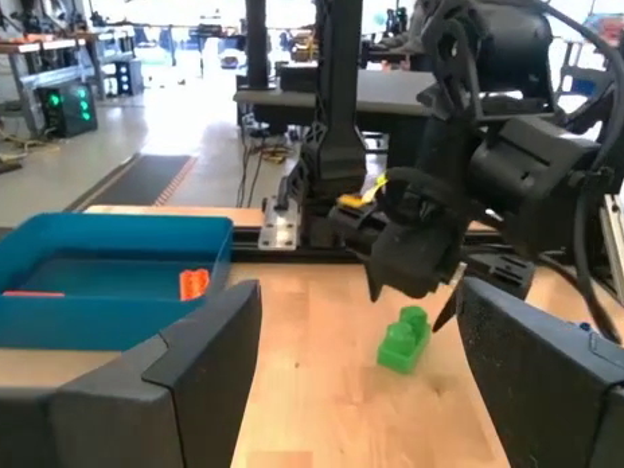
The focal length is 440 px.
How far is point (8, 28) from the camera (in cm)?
389.1
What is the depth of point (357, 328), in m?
0.464
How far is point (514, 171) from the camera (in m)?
0.267
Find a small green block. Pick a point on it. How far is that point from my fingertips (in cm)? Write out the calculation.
Where the fingertips would meet: pixel (357, 306), depth ≈ 11.0 cm
Small green block: pixel (408, 334), depth ≈ 40.3 cm
Ahead = object depth − fingertip depth = 40.3 − 11.0 = 29.3 cm
Right of the fingertips ≈ 7.4 cm
Down from the fingertips ≈ 7.7 cm
Total distance = √(ahead² + right² + down²) = √(29.3² + 7.4² + 7.7²) = 31.2 cm
